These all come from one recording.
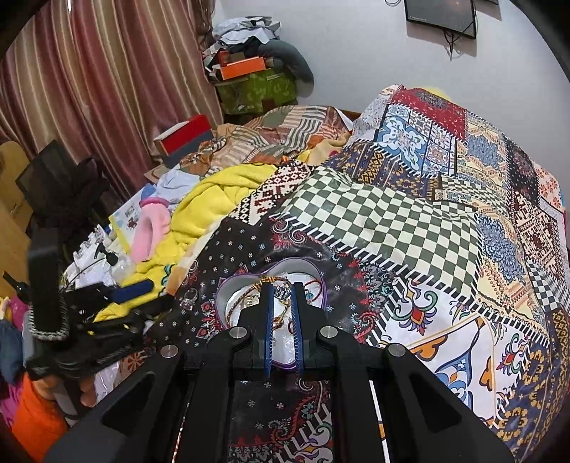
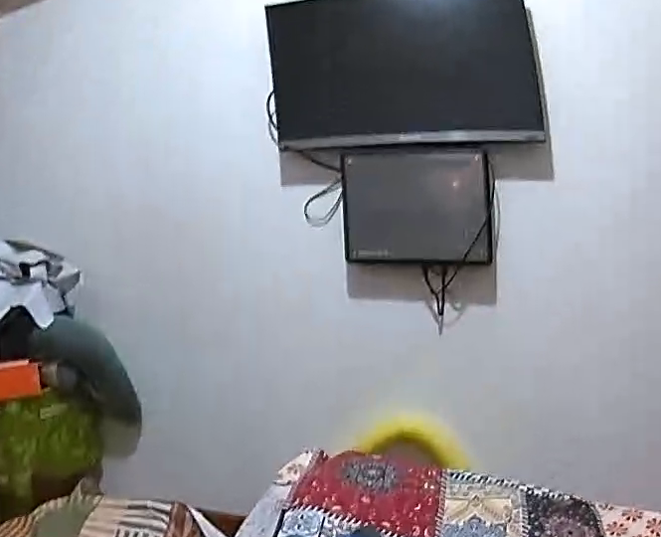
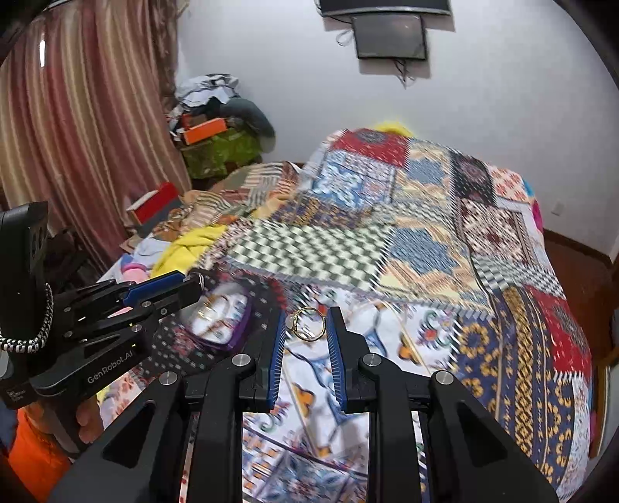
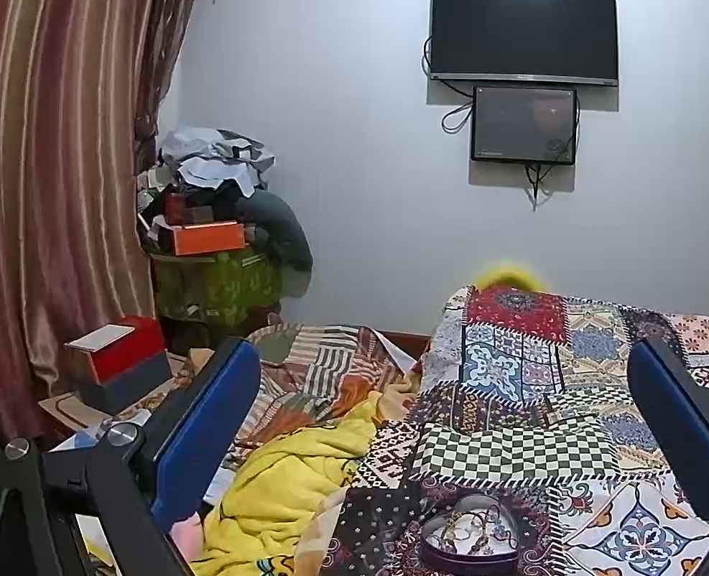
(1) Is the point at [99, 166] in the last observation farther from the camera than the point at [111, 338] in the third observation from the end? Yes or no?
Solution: no
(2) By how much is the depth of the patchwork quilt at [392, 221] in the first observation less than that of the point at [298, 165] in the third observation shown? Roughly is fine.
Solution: 0.79 m
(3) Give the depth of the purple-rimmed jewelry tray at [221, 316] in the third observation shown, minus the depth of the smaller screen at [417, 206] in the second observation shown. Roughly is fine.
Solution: -1.30 m
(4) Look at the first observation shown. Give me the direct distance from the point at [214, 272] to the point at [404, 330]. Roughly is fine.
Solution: 0.23 m
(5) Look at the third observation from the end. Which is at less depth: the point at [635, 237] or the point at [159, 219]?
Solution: the point at [635, 237]
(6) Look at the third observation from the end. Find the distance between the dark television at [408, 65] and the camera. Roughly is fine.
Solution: 1.59 m
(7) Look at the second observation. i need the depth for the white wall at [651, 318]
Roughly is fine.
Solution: 1.51 m
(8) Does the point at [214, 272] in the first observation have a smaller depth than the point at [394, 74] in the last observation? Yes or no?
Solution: yes
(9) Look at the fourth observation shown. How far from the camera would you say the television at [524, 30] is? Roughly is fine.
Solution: 1.35 m
